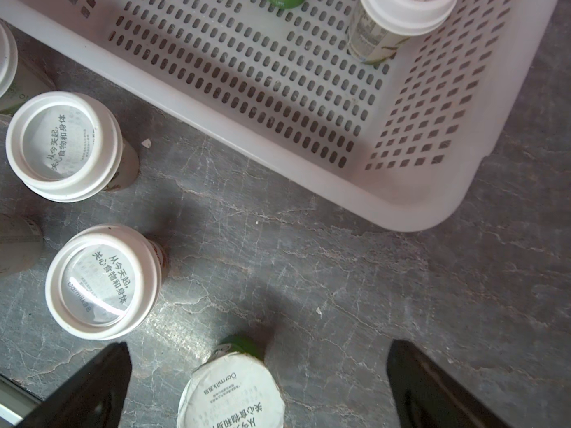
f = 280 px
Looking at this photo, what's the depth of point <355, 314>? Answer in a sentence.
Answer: The depth is 27.0 centimeters.
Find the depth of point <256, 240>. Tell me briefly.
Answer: 26.0 centimeters from the camera.
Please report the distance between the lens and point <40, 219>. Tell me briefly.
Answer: Around 23.5 centimeters.
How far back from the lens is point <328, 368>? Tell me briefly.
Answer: Maybe 26.5 centimeters.
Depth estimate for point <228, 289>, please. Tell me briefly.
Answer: Roughly 25.5 centimeters from the viewpoint.
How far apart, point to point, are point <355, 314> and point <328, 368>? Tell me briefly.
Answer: About 5.1 centimeters apart.
